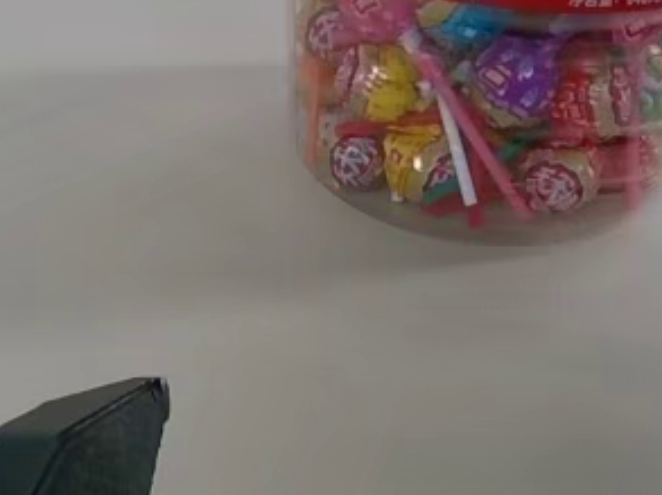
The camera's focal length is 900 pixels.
Query: In terms of distance to the camera, which is greater: the point at (500, 184) or the point at (281, 211)?
Result: point at (281, 211)
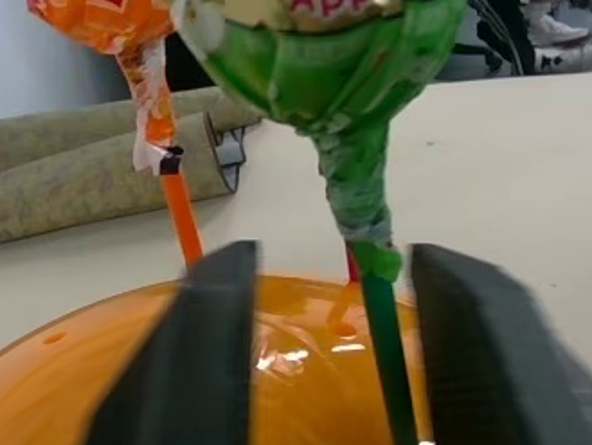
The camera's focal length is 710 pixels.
Query: In terms of distance to the camera, which is greater: the point at (384, 413) or the point at (445, 265)?
Result: point at (384, 413)
